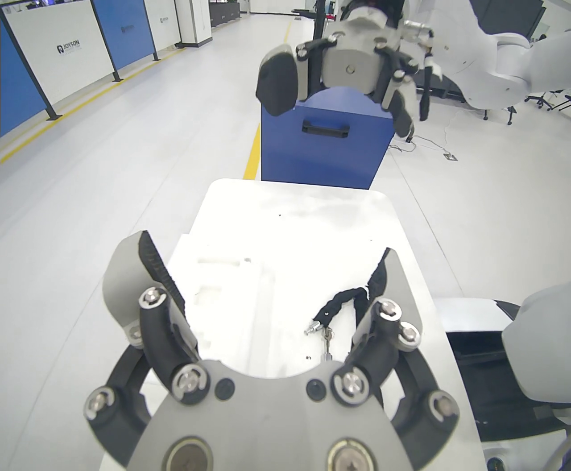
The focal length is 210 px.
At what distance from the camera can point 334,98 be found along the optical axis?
2.249 ft

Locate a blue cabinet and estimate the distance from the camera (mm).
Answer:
[321, 147], 691 mm

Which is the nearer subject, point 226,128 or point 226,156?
point 226,156

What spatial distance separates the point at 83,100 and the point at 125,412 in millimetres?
4326

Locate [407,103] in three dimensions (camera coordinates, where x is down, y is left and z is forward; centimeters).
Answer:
(-11.9, -11.8, 18.0)

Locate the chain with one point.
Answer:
(343, 298)

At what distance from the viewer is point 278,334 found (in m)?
0.416

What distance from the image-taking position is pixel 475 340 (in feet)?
2.268

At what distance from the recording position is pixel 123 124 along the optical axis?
2315mm

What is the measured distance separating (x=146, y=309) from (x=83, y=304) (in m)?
1.399

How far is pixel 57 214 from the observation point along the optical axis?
143.5 centimetres

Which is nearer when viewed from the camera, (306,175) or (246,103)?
(306,175)

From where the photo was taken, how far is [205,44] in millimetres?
5113

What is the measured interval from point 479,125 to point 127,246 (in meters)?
4.392

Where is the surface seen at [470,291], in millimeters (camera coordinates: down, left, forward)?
(310, -1174, 1205)

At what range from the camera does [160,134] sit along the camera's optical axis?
7.158 ft

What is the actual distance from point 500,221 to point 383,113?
1.822 metres

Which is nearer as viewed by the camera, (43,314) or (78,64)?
(43,314)

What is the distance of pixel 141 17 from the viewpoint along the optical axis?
3497 millimetres
